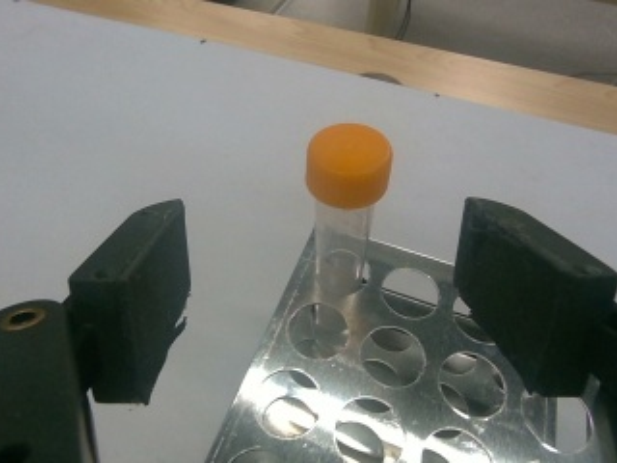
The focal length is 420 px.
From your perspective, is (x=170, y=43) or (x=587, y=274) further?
(x=170, y=43)

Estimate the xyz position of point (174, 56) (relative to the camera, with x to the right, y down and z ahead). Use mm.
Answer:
(-112, -146, 345)

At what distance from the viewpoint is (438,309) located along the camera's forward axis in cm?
13.9

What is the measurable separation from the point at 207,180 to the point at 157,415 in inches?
5.56

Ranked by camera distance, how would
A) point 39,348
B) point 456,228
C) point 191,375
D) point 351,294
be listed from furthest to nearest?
point 456,228 > point 191,375 > point 351,294 > point 39,348

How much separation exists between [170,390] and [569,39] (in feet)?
7.052

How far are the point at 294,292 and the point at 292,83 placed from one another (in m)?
0.234

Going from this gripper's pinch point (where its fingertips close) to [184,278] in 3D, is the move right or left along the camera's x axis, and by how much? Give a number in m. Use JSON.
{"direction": "left", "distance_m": 0.032}

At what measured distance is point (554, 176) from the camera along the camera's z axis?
0.929ft

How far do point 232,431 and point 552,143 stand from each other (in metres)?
0.296

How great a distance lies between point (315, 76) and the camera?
33.7cm

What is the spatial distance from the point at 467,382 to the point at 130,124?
27.0 centimetres

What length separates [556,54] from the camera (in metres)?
1.710

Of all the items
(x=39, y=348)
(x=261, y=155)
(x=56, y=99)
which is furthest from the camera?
(x=56, y=99)

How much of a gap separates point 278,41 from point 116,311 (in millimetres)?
386

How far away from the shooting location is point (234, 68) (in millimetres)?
339

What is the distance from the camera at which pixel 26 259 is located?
0.734ft

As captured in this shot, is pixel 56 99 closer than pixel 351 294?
No

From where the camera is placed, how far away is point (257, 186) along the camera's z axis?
264mm

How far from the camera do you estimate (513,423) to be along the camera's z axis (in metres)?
0.118

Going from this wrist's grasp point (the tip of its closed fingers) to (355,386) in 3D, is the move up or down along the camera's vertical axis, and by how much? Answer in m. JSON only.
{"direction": "down", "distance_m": 0.038}

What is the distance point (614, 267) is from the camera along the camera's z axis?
242 mm

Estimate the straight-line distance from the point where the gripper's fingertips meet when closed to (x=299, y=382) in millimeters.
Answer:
39

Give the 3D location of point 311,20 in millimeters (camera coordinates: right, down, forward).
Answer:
(11, -893, 1766)

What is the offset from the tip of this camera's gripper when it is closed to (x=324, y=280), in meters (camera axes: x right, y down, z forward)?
(0.001, 0.009, 0.024)

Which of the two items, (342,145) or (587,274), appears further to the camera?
(342,145)

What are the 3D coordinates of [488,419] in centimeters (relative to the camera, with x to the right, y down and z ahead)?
(5.0, 5.2, 11.8)
